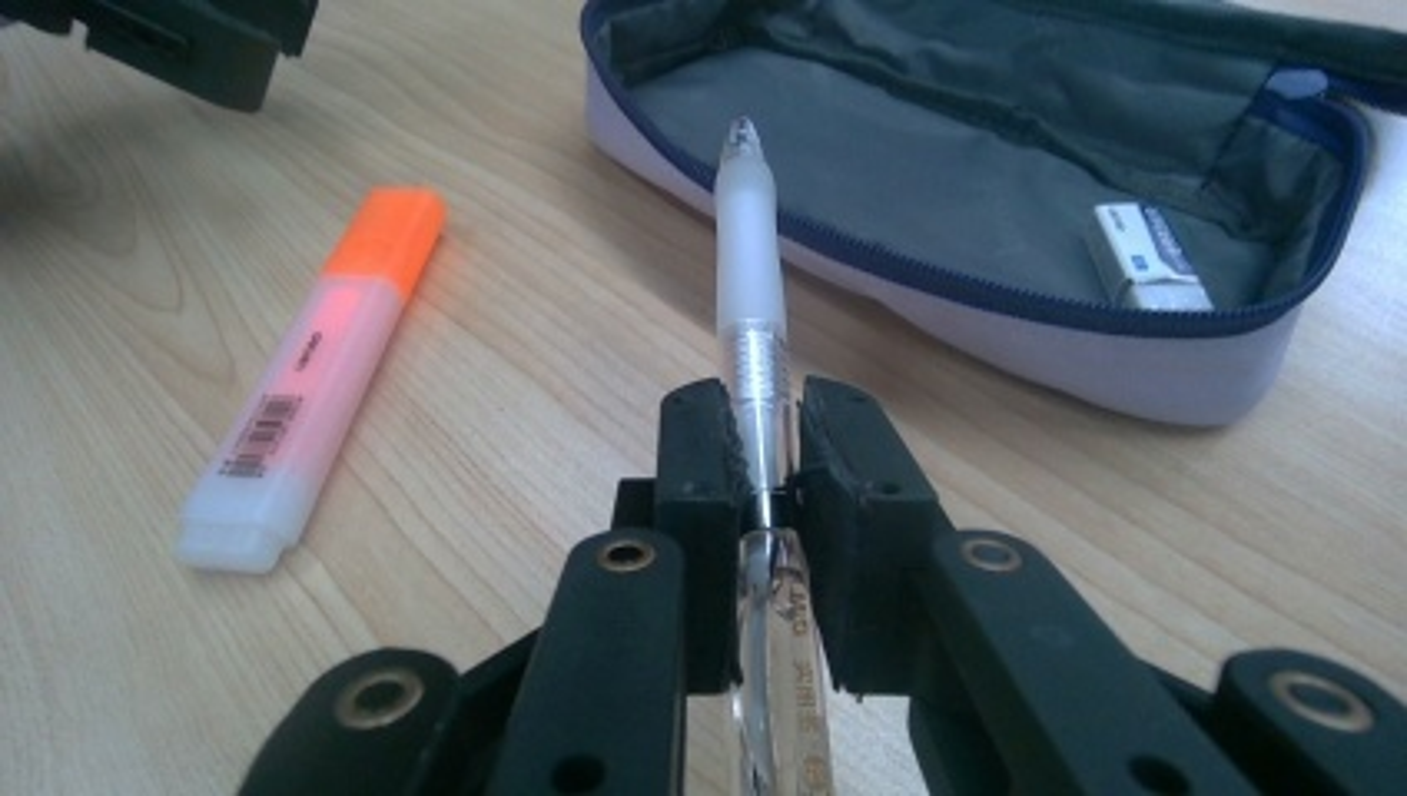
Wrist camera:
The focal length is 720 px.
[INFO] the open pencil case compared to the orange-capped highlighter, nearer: the orange-capped highlighter
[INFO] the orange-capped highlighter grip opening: 25 mm
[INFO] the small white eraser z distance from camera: 188 mm
